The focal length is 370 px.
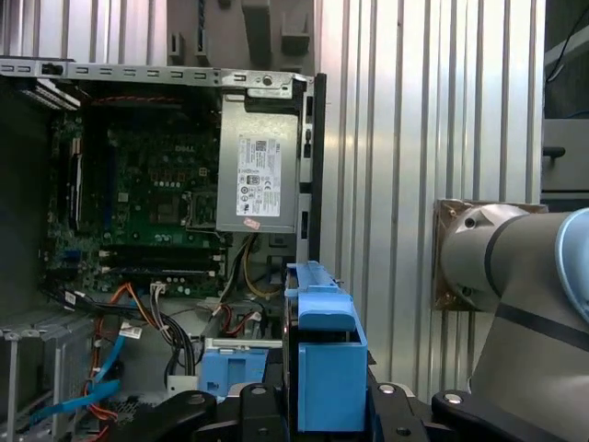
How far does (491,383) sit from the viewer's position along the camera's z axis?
1.271ft

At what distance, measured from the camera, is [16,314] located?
0.430 meters

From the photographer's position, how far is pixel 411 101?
0.531 m

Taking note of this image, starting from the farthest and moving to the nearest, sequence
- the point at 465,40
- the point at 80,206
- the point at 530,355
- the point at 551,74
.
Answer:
the point at 551,74, the point at 465,40, the point at 80,206, the point at 530,355

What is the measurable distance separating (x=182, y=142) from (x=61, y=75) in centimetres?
17.5

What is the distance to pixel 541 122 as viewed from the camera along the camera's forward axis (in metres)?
0.539

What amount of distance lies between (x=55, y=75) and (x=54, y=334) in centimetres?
25.5

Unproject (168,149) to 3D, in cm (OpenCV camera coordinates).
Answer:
(-16.8, -10.3, 49.7)

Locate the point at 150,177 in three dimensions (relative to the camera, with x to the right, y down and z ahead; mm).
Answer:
(-192, -65, 494)

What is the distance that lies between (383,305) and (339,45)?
38.2cm

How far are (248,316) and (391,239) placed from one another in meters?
0.233

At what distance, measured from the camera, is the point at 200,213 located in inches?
19.51

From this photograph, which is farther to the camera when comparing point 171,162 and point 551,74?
point 551,74

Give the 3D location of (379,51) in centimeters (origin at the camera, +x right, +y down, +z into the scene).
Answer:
(12.8, -25.4, 53.0)

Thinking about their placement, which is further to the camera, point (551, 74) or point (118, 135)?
point (551, 74)

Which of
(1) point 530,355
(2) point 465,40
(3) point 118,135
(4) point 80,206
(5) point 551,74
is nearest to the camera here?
(1) point 530,355

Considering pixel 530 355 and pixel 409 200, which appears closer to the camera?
pixel 530 355

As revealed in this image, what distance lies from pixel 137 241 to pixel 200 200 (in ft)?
0.335

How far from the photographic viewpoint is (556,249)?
334 mm

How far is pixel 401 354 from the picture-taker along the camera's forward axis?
1.732 ft

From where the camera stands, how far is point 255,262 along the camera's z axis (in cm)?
50.9

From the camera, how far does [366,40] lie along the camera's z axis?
0.529m

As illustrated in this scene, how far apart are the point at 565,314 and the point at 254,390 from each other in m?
0.342
